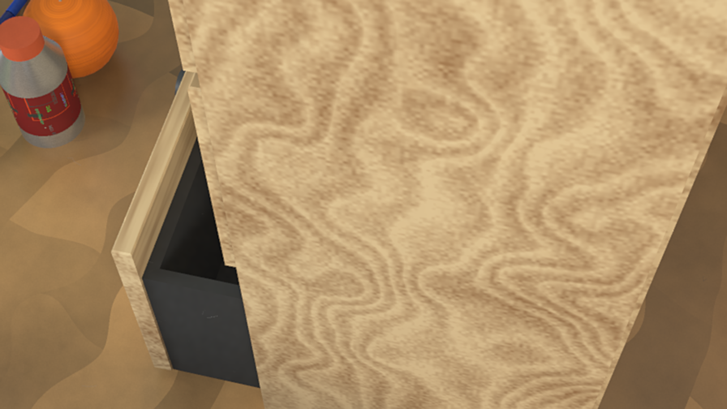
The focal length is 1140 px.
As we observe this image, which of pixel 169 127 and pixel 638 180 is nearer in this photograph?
pixel 638 180

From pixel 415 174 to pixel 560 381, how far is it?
185mm

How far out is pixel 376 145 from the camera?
0.462 meters

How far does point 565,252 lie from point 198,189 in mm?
276

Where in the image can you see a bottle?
(38, 84)

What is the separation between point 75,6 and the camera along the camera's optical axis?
84.4 centimetres

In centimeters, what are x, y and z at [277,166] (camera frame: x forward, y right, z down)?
(49.2, -3.7, -1.6)

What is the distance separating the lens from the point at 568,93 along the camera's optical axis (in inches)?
16.04

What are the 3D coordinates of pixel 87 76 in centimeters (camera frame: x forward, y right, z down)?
(89.2, -21.6, -10.0)

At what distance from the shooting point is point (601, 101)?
406 mm

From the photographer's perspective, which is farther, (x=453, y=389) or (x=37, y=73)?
(x=37, y=73)

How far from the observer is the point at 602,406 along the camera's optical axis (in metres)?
0.739

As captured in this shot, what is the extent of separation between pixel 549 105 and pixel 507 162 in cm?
4.2

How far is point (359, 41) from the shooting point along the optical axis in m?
0.410

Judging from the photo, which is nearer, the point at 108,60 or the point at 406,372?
the point at 406,372

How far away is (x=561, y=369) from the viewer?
0.588 meters

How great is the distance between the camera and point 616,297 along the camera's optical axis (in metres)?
0.516

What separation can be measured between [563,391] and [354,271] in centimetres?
14.2
